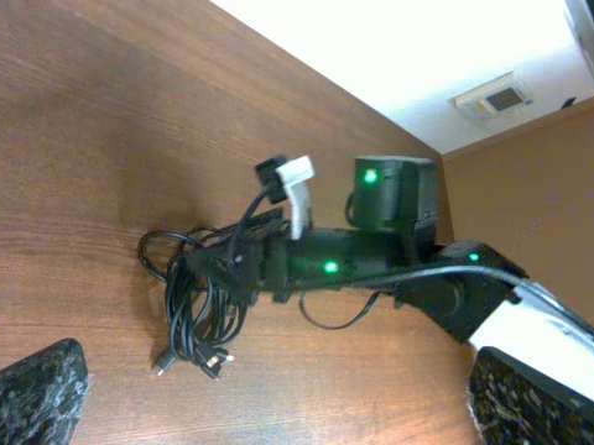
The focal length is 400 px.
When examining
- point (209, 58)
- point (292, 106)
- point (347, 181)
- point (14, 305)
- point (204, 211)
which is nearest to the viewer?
point (14, 305)

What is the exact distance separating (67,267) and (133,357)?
0.110m

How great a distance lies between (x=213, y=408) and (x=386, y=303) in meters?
0.401

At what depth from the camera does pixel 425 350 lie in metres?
0.807

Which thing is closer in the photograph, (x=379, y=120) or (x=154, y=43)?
(x=154, y=43)

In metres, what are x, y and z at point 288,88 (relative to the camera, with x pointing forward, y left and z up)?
(0.691, 0.014, 0.231)

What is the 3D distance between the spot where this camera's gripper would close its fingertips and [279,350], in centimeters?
46.4

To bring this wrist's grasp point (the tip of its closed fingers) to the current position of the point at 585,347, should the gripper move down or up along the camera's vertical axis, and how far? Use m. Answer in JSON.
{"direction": "down", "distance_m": 0.053}

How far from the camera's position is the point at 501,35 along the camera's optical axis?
2.300 ft

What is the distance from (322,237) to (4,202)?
0.289m

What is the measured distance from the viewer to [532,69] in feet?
2.599

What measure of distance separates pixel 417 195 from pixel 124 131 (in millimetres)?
328

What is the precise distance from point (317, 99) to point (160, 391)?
1.817 feet

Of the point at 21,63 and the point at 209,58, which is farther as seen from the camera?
the point at 209,58

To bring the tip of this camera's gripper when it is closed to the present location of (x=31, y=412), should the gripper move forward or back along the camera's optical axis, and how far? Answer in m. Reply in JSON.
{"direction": "back", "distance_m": 0.022}

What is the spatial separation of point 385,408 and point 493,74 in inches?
26.17

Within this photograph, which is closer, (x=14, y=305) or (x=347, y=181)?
(x=14, y=305)

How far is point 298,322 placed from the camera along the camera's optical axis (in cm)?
57.7

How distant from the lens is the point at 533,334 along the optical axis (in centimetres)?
29.2

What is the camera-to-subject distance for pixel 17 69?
38.4 cm

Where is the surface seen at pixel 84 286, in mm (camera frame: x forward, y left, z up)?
(382, 206, -62)

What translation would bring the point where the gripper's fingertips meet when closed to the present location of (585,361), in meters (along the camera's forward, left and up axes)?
(0.185, -0.203, -0.062)

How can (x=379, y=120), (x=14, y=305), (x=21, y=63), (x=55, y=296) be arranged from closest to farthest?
(x=14, y=305) < (x=55, y=296) < (x=21, y=63) < (x=379, y=120)

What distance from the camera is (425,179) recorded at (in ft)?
1.119

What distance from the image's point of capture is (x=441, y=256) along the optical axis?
32.6 cm

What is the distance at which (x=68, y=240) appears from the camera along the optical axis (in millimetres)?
381

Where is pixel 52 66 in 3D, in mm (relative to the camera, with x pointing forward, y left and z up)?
(409, 255, 163)
